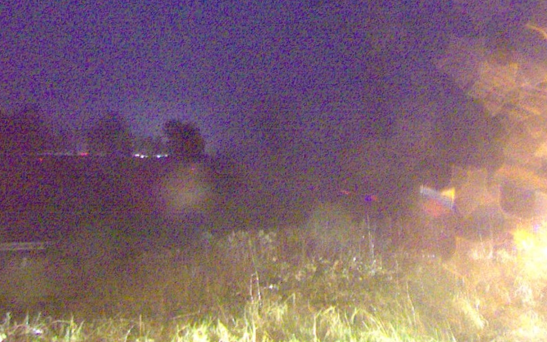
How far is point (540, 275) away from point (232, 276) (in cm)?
539

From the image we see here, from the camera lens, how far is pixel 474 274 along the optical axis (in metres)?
9.11

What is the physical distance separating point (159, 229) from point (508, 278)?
38.9 m

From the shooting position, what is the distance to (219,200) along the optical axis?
76386 mm

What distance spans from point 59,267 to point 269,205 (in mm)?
47645

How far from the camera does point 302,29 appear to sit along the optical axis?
7.12 ft

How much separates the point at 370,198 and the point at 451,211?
20145 millimetres

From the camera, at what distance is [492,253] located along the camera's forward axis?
11240 millimetres

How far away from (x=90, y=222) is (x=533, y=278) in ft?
146

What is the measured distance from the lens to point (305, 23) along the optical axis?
2087mm

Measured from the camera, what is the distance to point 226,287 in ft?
36.5

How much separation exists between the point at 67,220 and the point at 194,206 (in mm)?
18662

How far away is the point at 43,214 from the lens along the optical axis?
183 feet

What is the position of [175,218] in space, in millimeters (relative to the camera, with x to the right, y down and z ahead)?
(-7850, 3642, 53992)

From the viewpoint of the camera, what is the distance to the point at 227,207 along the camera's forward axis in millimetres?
66764

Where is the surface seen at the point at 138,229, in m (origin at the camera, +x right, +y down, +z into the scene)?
(-8.99, 3.69, 44.98)

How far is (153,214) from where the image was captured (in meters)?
57.5

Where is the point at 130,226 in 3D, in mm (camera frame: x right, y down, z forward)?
(-9925, 3685, 46645)
